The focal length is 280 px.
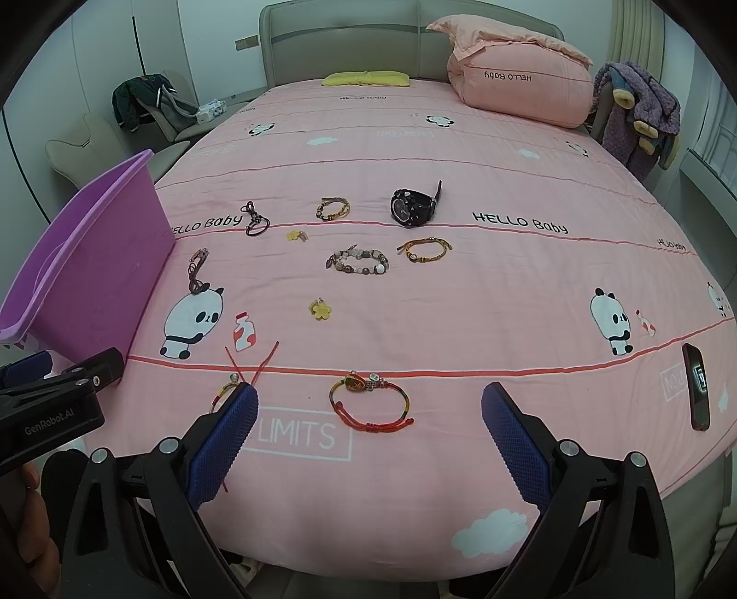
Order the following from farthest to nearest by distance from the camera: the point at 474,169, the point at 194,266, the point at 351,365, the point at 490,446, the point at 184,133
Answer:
the point at 184,133, the point at 474,169, the point at 194,266, the point at 351,365, the point at 490,446

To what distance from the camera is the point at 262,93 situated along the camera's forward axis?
1.256 m

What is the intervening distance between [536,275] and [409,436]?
11.11 inches

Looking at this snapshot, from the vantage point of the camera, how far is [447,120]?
2.473 feet

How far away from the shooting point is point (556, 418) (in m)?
0.236

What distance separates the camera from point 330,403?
25.9cm

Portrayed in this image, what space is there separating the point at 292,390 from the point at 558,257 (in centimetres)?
42.5

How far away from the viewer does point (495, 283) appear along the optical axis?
0.341m

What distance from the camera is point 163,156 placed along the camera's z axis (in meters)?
0.829

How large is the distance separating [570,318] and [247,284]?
0.433 metres

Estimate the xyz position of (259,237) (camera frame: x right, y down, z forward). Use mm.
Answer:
(-174, -119, 407)

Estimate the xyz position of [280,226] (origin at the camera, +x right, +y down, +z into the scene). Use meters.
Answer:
(-0.143, -0.141, 0.422)

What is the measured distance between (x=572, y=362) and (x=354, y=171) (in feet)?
1.669

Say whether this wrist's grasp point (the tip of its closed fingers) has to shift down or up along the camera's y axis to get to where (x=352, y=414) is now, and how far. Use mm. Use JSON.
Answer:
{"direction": "down", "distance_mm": 57}

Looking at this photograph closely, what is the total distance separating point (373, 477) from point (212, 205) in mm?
551

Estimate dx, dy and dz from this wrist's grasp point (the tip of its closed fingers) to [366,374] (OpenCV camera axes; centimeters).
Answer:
(-0.5, 2.3, 14.7)

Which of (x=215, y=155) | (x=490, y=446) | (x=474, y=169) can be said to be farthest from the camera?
(x=215, y=155)

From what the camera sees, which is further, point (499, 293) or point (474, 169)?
point (474, 169)

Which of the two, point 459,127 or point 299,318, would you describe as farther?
point 459,127

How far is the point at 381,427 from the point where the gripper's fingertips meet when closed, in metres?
0.132

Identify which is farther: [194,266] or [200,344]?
[194,266]

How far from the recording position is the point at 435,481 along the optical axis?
0.215 metres

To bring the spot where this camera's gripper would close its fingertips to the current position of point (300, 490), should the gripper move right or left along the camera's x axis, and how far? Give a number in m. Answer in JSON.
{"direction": "left", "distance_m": 0.064}

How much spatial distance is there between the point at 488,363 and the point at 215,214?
51.3 cm

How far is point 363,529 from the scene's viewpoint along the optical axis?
0.192 metres

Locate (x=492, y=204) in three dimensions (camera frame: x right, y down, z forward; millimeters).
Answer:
(221, -198, 451)

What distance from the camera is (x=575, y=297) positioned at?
0.328 metres
